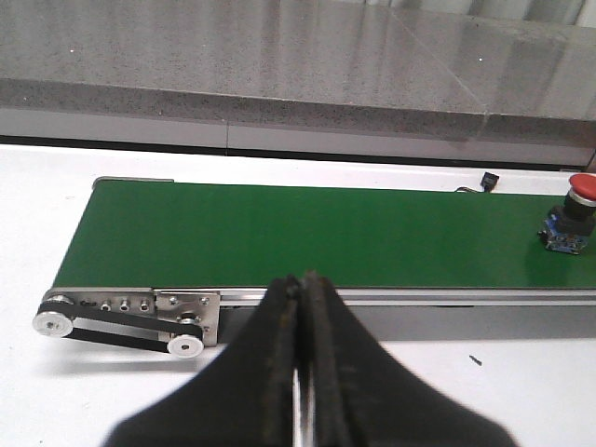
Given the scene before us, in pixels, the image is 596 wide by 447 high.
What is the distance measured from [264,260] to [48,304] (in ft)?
0.547

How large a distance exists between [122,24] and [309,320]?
32.54 inches

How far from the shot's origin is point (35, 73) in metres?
0.589

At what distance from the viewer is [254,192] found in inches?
19.14

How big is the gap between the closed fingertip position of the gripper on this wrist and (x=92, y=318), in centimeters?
27.7

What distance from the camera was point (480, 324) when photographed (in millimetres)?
466

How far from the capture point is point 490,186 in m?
0.675

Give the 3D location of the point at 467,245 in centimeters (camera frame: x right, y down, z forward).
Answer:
(16.6, 4.0, 45.4)

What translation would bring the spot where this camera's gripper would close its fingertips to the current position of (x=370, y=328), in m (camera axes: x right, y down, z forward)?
(0.070, 0.087, 0.330)

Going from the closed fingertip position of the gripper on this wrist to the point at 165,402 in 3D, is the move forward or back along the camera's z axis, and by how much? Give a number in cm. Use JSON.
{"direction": "back", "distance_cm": 5.6}

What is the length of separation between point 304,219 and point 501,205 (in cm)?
23.3

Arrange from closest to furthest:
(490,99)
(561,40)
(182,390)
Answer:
(182,390) < (490,99) < (561,40)

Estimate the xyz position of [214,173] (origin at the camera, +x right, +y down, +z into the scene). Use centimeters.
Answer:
(-11.6, -4.2, 63.1)

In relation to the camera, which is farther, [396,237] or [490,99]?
[490,99]

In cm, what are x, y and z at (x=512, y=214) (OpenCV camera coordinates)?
(23.5, 1.1, 50.9)

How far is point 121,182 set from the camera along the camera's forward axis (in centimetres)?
47.1

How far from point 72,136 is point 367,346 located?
2.144 ft

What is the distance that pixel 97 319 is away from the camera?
343 millimetres

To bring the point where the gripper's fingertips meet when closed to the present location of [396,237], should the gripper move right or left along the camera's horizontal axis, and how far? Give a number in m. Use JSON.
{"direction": "right", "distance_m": 0.096}

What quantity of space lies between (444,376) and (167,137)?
46.8cm

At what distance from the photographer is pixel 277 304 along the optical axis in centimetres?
9.5

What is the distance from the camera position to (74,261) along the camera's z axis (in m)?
0.376

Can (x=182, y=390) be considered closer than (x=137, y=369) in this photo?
Yes

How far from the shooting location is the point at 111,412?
0.351 metres

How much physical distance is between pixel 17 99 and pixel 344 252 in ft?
1.532

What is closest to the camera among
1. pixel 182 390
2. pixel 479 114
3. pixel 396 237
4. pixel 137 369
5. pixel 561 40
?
pixel 182 390

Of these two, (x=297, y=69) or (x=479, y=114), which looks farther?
(x=297, y=69)
